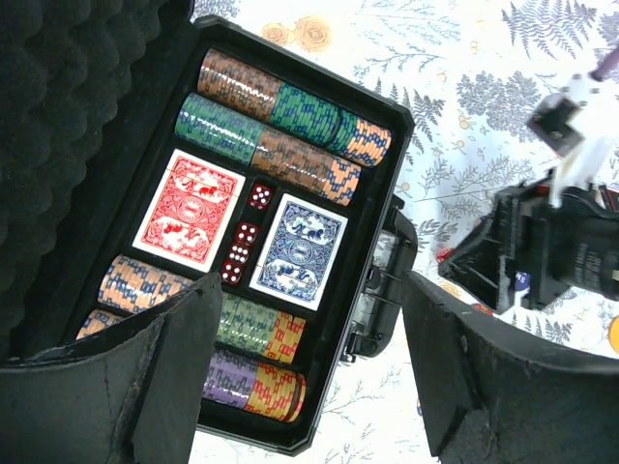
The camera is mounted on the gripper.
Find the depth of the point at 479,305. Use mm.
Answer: 407mm
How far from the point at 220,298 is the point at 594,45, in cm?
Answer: 60.2cm
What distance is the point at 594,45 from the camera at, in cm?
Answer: 49.7cm
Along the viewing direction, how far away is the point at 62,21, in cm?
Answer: 19.4cm
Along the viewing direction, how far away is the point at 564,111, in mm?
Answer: 247mm
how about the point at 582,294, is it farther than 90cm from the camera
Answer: Nope
